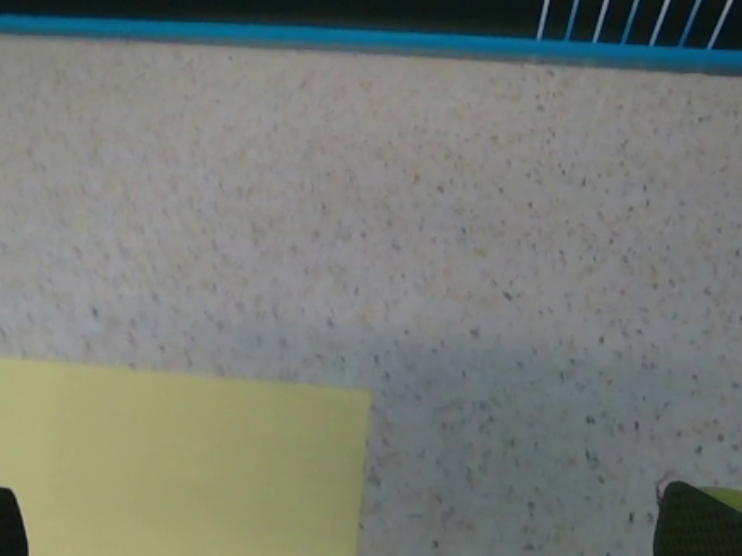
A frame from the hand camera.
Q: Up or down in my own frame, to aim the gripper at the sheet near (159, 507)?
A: Move down.
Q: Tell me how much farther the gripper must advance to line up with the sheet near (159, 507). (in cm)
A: 11.8 cm along the approach axis.
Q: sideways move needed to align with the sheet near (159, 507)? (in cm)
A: My estimate is 6.7 cm to the left.
